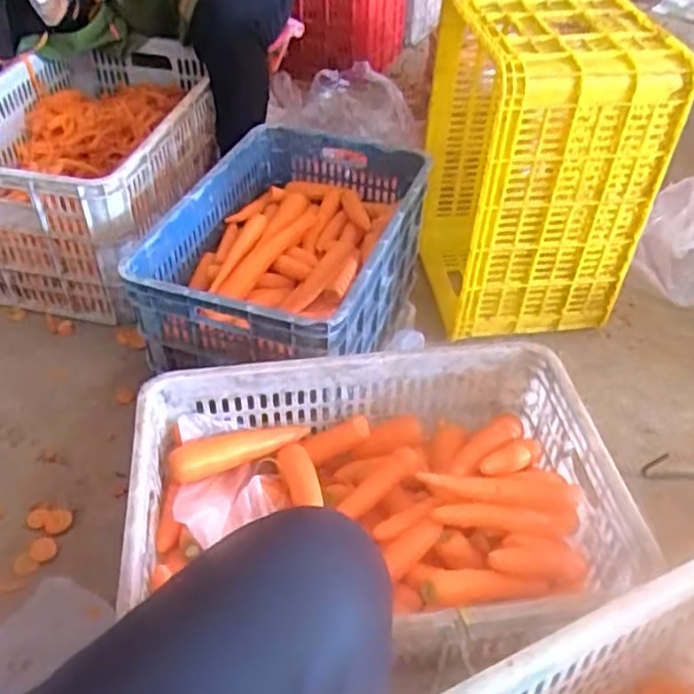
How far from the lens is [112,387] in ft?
3.962

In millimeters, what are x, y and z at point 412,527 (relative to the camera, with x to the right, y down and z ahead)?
(75, 206, 813)

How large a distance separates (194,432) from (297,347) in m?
0.197

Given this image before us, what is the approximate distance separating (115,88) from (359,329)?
93.6 cm

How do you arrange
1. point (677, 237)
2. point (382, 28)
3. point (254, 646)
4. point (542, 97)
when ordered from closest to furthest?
point (254, 646) < point (542, 97) < point (677, 237) < point (382, 28)

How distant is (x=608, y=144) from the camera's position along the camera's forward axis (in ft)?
3.591

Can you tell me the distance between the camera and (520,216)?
1.158 metres

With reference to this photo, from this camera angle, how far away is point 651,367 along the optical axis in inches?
52.13

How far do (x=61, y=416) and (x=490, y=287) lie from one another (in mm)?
766

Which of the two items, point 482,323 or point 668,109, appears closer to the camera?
point 668,109

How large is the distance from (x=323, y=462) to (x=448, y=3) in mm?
811

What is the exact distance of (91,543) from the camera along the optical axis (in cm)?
99.4

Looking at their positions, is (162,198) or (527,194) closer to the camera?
(527,194)

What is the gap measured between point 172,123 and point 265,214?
0.233m

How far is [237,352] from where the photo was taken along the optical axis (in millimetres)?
1102

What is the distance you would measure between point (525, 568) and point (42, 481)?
723mm

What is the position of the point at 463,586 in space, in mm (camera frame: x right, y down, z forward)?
(119, 245, 730)

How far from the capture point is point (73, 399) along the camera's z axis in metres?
1.192

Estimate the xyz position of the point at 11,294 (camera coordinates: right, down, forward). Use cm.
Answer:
(-63.8, -10.0, 132.4)

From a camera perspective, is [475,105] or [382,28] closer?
[475,105]

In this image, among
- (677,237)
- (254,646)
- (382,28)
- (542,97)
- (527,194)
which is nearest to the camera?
(254,646)

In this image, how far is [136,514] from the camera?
71.3 cm

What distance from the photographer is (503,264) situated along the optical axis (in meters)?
1.225
